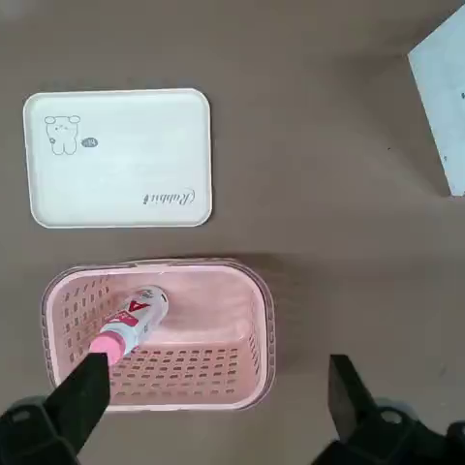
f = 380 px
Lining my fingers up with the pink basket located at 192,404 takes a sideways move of 6.2 cm left.
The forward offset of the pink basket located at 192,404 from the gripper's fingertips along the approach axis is 31.6 cm.
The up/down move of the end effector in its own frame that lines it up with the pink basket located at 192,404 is 21.3 cm down.
